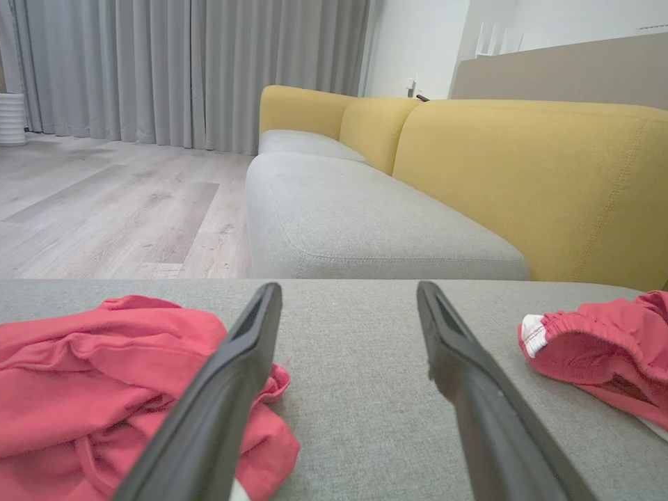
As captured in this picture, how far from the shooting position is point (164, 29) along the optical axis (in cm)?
299.9

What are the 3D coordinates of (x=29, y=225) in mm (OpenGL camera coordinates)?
(-1163, 97, -1307)

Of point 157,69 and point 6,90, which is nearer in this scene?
point 6,90

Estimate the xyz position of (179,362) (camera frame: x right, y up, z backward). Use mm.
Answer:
(-77, -56, -169)

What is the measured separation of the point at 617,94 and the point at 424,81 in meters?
1.317

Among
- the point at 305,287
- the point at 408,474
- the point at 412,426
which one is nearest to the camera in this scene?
the point at 408,474

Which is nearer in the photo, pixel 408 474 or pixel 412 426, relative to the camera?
pixel 408 474

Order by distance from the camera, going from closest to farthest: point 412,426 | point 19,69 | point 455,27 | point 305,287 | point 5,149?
1. point 412,426
2. point 305,287
3. point 455,27
4. point 5,149
5. point 19,69

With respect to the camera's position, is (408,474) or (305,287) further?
(305,287)

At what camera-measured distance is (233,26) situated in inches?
121.97

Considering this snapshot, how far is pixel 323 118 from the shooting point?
8.857ft

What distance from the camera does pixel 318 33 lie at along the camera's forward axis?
325.6 cm

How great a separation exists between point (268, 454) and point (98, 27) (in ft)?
12.757

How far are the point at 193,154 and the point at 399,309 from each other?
312.8cm

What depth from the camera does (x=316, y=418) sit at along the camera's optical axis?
21.4 cm

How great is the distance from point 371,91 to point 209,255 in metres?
2.461

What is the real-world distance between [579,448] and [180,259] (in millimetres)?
1226

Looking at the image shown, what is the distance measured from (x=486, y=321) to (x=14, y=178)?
2383 mm

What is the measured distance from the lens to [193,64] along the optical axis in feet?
10.308

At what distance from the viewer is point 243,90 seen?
331.3cm

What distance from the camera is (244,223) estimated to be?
162.9 cm

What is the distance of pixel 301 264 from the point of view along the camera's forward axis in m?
0.599

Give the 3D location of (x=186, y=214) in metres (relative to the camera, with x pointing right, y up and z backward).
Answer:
(-0.696, 0.168, -1.637)
